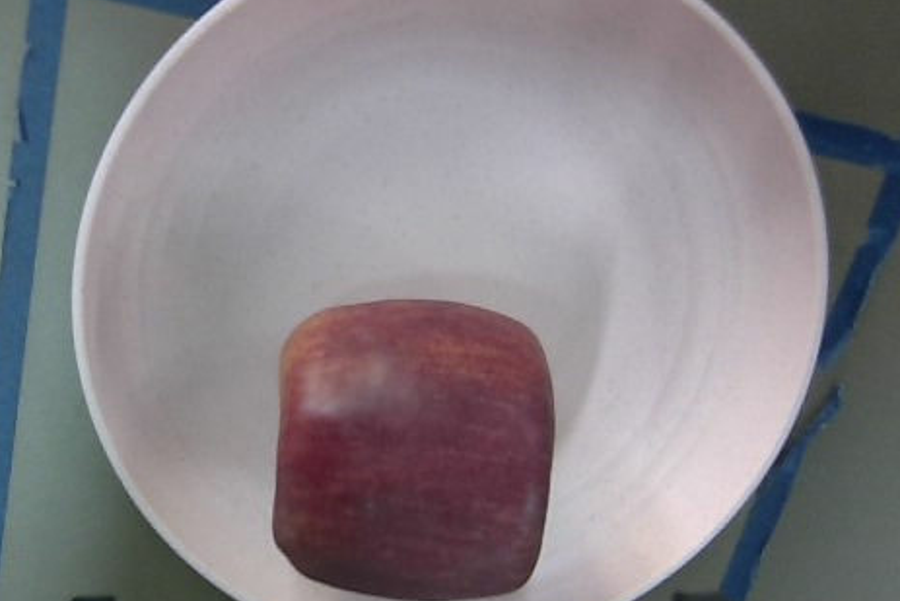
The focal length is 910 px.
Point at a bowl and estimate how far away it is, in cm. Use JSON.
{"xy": [518, 127], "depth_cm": 24.4}
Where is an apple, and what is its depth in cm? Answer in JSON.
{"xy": [415, 403], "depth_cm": 19.7}
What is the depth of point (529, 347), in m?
0.21
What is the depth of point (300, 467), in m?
0.20
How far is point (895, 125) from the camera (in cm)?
24.8
